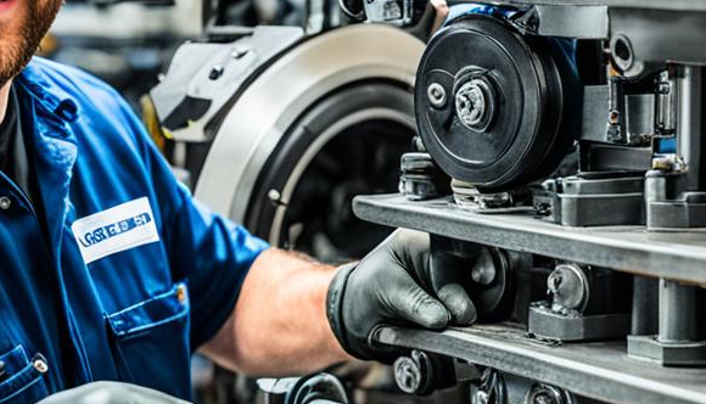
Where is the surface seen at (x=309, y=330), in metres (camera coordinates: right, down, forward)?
(-0.06, 0.17, 2.04)

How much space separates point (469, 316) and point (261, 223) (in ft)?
2.99

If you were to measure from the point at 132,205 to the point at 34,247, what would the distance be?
9.1 inches

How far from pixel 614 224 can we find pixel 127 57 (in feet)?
16.5

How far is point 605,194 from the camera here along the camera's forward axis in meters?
1.42

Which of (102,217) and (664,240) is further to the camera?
(102,217)

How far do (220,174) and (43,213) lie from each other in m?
0.56

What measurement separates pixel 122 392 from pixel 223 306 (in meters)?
0.75

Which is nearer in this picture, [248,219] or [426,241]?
[426,241]

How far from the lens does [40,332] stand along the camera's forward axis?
1.86m

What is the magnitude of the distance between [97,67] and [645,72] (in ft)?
15.7

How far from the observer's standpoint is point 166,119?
2.61 meters

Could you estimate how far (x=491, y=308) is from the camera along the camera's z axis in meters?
1.60

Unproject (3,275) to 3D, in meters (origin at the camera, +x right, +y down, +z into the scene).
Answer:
(-0.43, 0.09, 1.84)

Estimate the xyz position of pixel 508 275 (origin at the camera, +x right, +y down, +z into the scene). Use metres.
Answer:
(0.16, 0.08, 1.58)

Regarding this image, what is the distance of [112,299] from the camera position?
6.58 ft

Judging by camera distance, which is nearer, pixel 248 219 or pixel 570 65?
pixel 570 65

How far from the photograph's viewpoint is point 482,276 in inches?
63.6

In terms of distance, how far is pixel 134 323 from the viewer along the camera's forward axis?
2019mm

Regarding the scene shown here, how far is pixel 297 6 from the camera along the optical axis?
273 cm

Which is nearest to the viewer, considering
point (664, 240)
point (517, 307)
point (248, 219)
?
point (664, 240)

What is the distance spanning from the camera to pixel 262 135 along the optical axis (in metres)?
2.40

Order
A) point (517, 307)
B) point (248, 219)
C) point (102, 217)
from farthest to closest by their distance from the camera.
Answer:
point (248, 219) > point (102, 217) > point (517, 307)
